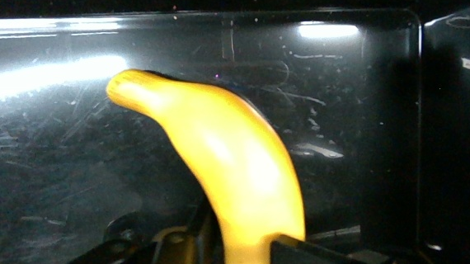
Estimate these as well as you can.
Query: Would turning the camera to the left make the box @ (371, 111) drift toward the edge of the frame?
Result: yes
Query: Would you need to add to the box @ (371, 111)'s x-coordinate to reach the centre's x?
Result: no
